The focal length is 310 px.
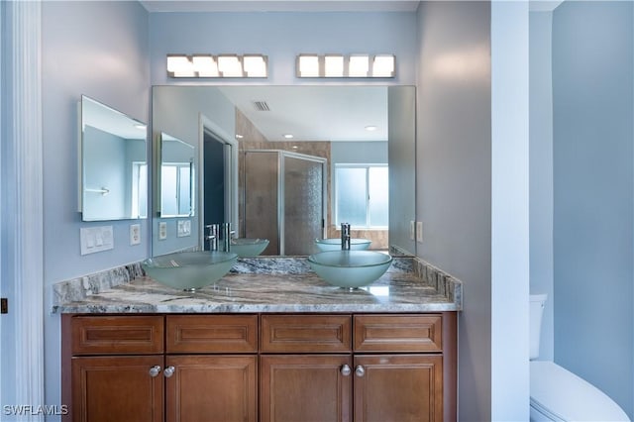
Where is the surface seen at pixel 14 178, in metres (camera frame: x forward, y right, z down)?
(1.16, -1.14, -0.12)

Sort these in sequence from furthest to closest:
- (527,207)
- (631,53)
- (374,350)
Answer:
(631,53) > (374,350) > (527,207)

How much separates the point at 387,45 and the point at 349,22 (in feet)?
0.89

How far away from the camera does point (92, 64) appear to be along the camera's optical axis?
4.78 feet

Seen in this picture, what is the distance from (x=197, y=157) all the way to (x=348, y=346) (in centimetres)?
144

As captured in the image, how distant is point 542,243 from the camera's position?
1.88 meters

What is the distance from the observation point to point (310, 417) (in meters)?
1.31

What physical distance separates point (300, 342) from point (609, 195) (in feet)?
5.88

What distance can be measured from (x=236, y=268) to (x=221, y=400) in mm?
781

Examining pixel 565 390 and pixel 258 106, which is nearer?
pixel 565 390

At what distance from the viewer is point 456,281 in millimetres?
1303

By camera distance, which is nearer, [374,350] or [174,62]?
[374,350]

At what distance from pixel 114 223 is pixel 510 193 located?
70.5 inches

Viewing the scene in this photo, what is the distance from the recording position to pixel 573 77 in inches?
70.6

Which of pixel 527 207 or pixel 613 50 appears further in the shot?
pixel 613 50

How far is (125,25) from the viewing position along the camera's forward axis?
1671 mm

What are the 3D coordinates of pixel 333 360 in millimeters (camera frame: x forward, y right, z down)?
(1312, 69, 632)

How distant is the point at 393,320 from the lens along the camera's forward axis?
1.31 m

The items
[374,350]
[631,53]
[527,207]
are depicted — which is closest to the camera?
[527,207]

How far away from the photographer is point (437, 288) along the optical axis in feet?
4.86

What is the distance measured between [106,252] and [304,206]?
1.08 m

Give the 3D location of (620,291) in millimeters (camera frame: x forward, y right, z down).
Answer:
(1617, 1587, 422)

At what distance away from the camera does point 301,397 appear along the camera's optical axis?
131 cm
